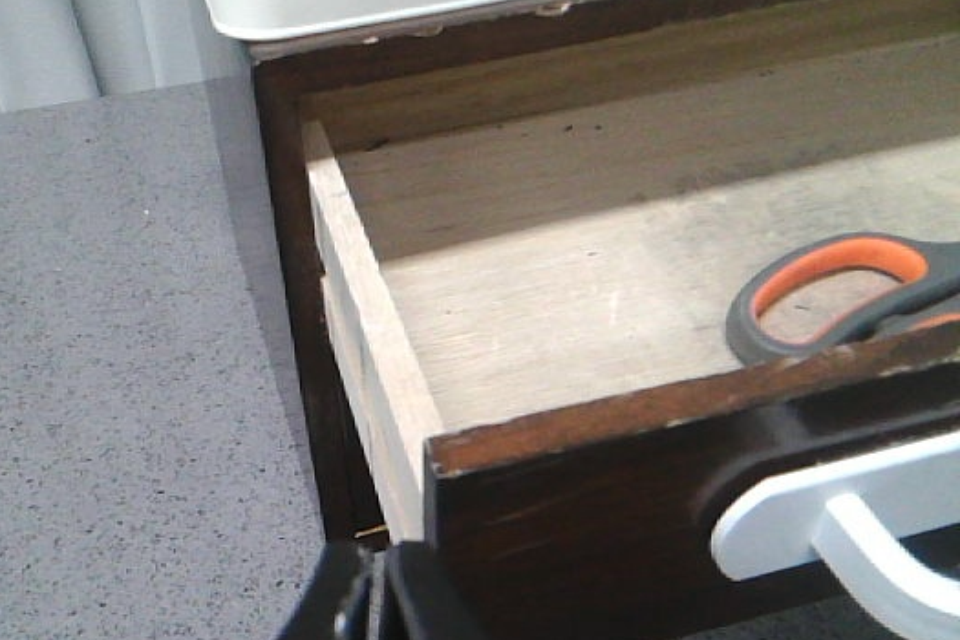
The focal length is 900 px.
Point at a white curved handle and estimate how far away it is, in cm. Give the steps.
Position in the image: (913, 598)
Opposite edges: (866, 607), (909, 556)
Apparent size = sqrt((909 - 866)^2 + (607 - 556)^2) = 67 px
Actual size: about 1.3 cm
Depth = focal length * actual size / apparent size = 900 * 1.3 / 67 = 17.5 cm
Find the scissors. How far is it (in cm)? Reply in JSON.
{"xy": [926, 267], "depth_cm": 26.9}
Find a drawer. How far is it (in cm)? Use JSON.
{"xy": [544, 224], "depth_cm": 31.9}
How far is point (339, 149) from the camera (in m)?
0.309
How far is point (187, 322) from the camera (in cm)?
50.4
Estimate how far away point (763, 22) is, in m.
0.323
